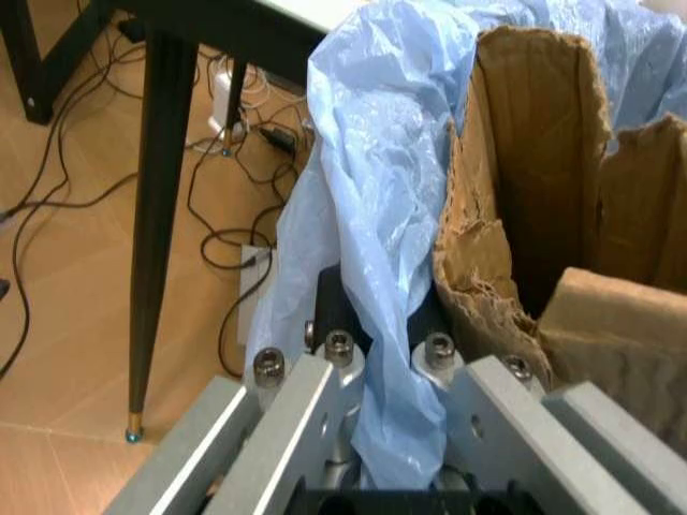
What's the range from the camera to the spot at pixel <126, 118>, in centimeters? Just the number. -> 115.1
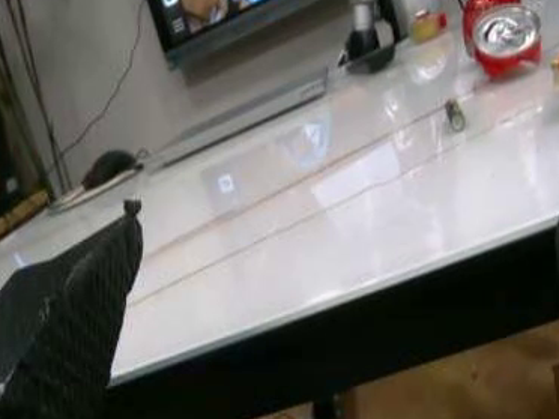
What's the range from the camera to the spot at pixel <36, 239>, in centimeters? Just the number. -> 72.4
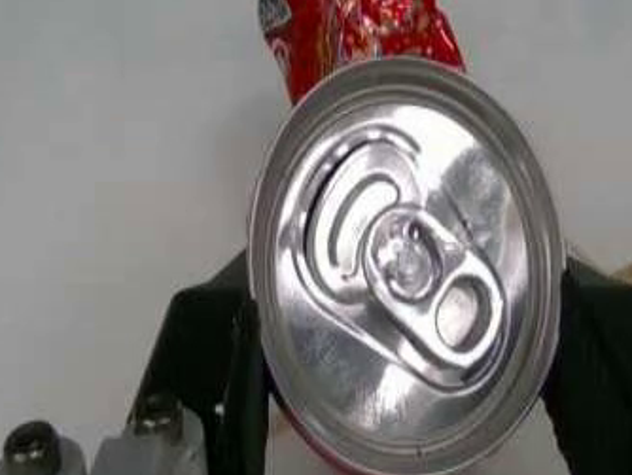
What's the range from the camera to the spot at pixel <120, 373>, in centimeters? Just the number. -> 17.6
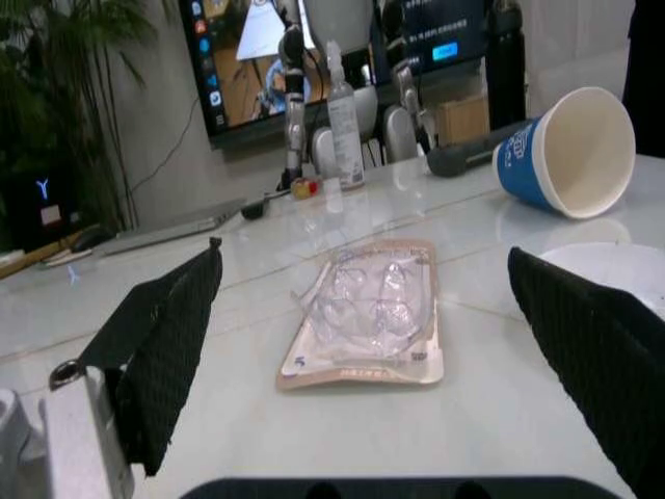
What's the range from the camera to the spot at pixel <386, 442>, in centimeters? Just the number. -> 16.8
